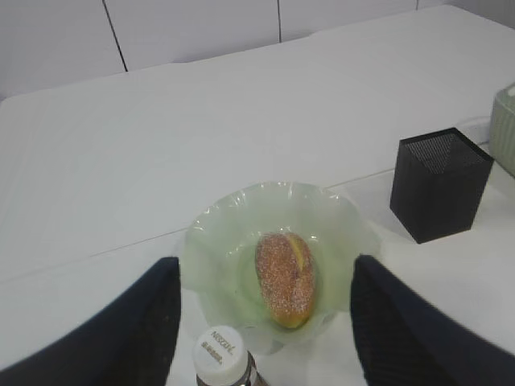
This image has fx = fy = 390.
Moving the bread near 285,269 over to the pen holder near 442,170 requires a horizontal shift in the frame to the right.
the on-screen vertical direction for getting the bread near 285,269 to the pen holder near 442,170 is up
